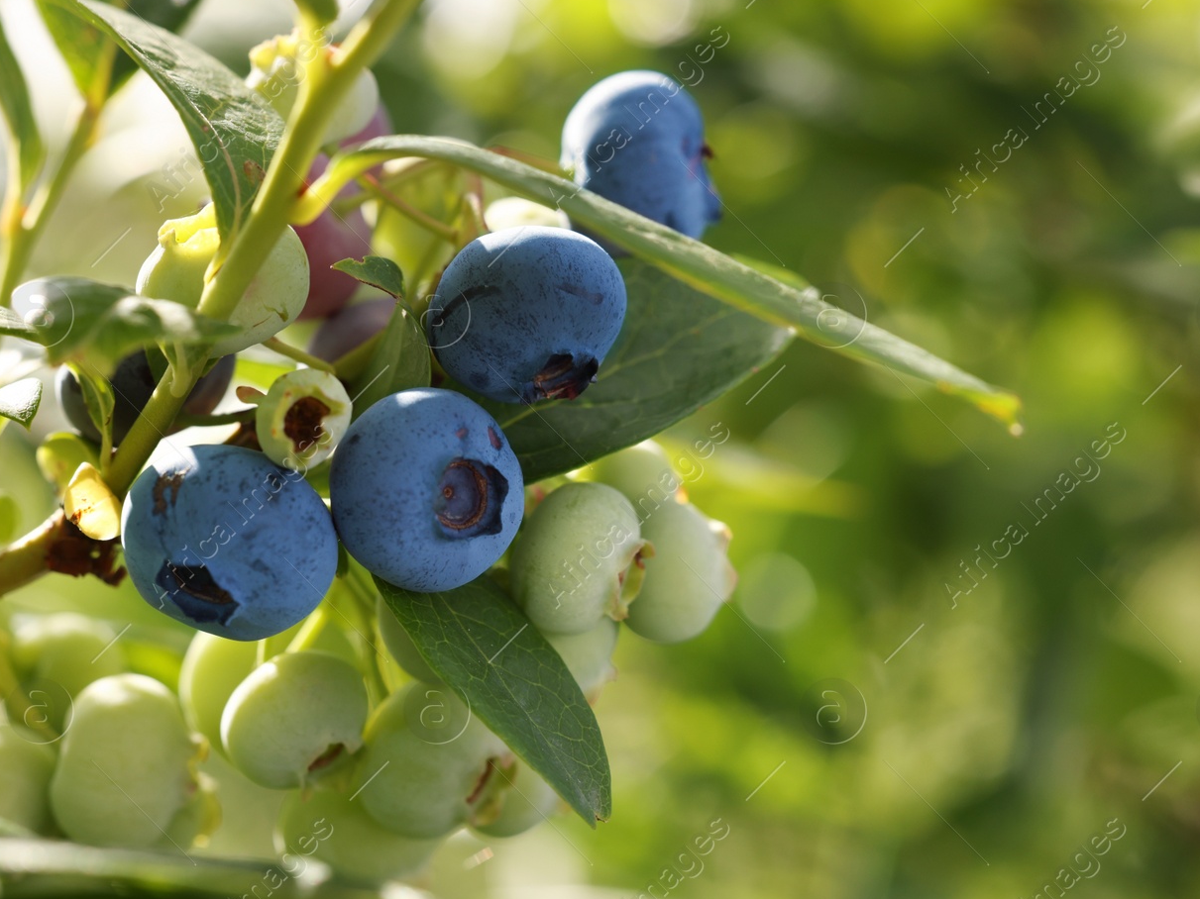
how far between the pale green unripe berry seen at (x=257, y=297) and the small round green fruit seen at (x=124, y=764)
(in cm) 4.5
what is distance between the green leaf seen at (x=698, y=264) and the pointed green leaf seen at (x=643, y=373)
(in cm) 2.4
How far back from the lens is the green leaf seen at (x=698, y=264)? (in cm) 10.2
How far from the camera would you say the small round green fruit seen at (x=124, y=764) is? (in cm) 12.9
